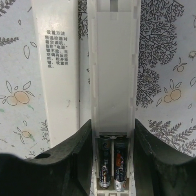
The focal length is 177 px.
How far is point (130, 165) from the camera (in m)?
0.124
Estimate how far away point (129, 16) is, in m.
0.097
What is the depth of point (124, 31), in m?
0.100
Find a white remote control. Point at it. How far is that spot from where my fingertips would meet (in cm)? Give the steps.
Where the fingertips would meet: pixel (112, 121), depth ≈ 14.9 cm
White remote control: pixel (114, 69), depth ≈ 10.8 cm
Forward = object depth - fingertip depth = 10.8 - 14.9 = -4.1 cm
Right of the fingertips ≈ 0.1 cm
Down from the fingertips ≈ -3.7 cm
Distance = sqrt(forward^2 + right^2 + down^2) = sqrt((-4.1)^2 + 0.1^2 + (-3.7)^2) = 5.5 cm
